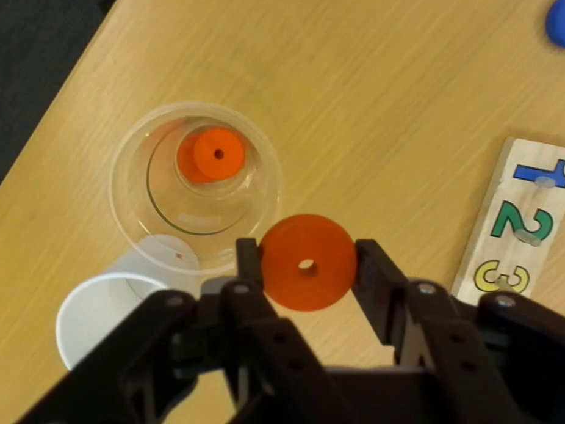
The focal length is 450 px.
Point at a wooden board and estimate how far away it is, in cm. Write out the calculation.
Location: (537, 171)
Edges: (481, 210), (554, 238)
Size in pixels = √((554 − 481)² + (238 − 210)²) = 78 px
Physical size ≈ 5.7 cm
Distance from the camera = focal length × physical size / size in pixels = 450 × 5.7 / 78 = 32.9 cm
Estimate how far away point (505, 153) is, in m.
0.322
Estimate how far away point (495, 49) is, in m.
0.310
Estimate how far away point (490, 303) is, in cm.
11.8
